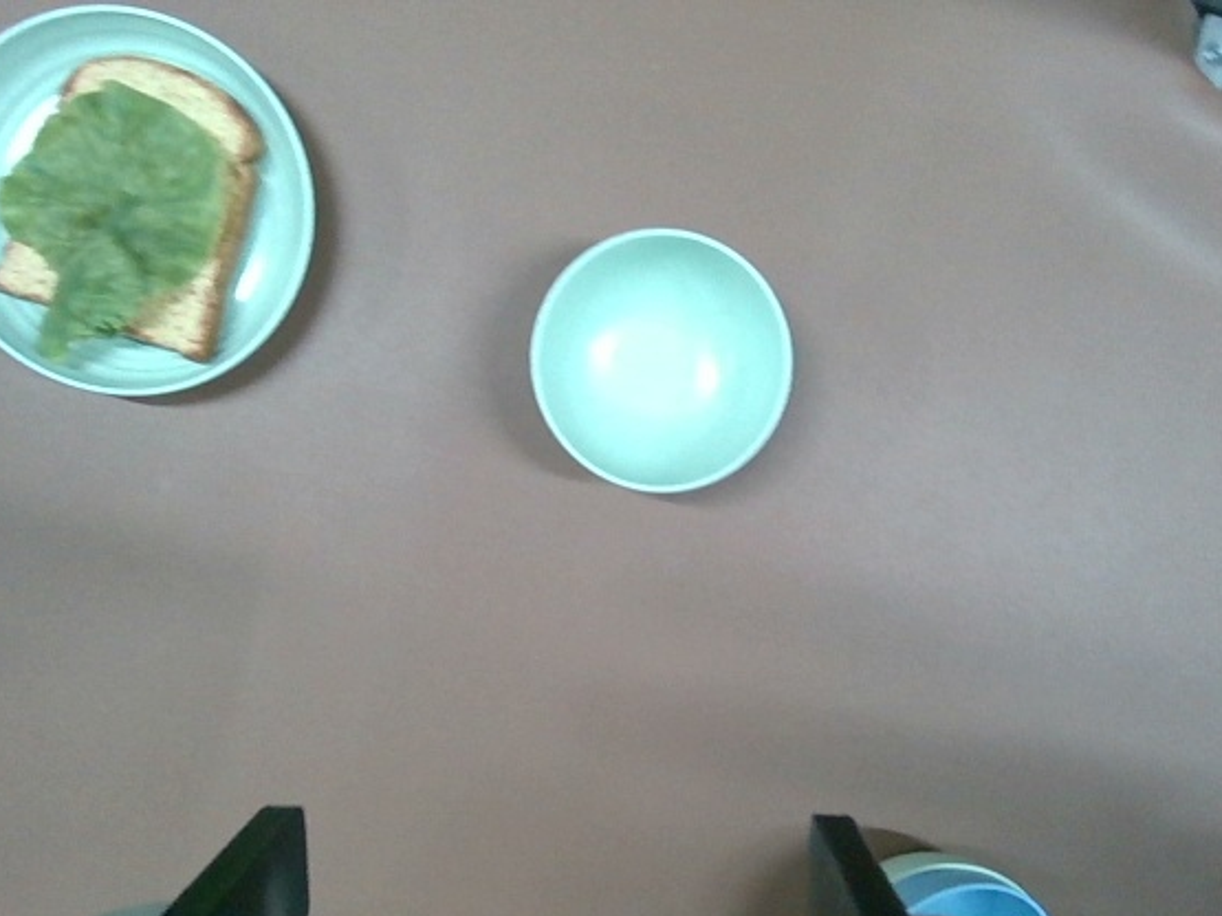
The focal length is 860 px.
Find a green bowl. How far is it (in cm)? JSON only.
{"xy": [661, 340], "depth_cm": 48.4}
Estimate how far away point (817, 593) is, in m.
0.516
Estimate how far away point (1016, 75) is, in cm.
49.3
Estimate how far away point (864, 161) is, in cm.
49.2
